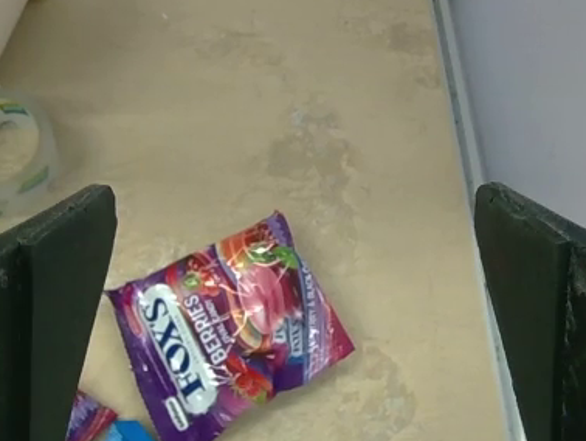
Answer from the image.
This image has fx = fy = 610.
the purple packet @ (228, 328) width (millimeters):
145
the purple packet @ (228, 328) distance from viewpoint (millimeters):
433
